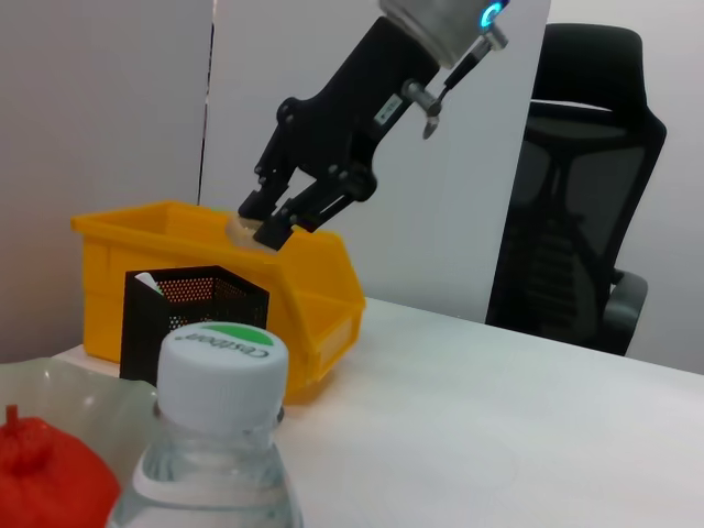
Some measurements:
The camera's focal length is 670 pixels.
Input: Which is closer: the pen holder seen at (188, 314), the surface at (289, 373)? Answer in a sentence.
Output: For the pen holder seen at (188, 314) versus the surface at (289, 373), closer to the camera is the pen holder seen at (188, 314).
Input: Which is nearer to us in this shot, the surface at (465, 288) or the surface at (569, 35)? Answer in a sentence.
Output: Between the surface at (465, 288) and the surface at (569, 35), the one that comes first in depth is the surface at (465, 288).
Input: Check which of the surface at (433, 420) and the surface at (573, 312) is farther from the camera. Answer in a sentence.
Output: Between the surface at (433, 420) and the surface at (573, 312), the object deeper in the scene is the surface at (573, 312).
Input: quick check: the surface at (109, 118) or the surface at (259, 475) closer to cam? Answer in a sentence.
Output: In the comparison between the surface at (109, 118) and the surface at (259, 475), the closer to the camera is the surface at (259, 475).
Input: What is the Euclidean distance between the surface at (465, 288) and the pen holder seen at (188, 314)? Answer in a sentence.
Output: From the surface at (465, 288) to the pen holder seen at (188, 314) it is 51.1 centimeters.
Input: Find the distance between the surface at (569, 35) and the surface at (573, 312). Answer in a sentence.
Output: The distance separating the surface at (569, 35) and the surface at (573, 312) is roughly 66.9 centimeters.
